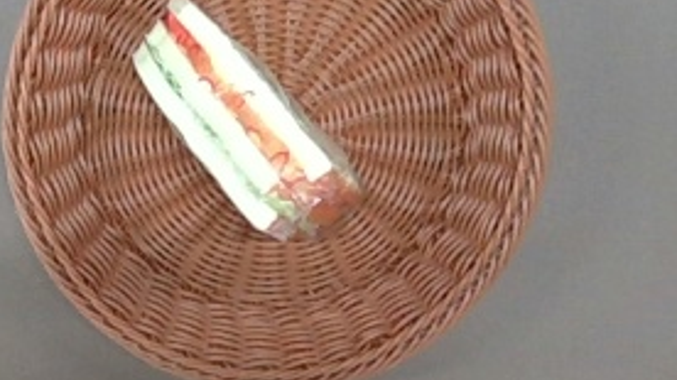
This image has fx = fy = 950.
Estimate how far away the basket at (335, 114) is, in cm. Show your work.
True size ~ 28.9 cm
Opposite edges: (6, 114), (548, 114)
Size in pixels = 548 - 6 = 542 px
Depth = focal length * true size / size in pixels = 950 * 28.9 / 542 = 50.7 cm
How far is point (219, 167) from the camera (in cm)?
46.0
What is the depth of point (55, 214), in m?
0.537
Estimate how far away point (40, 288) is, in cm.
59.4
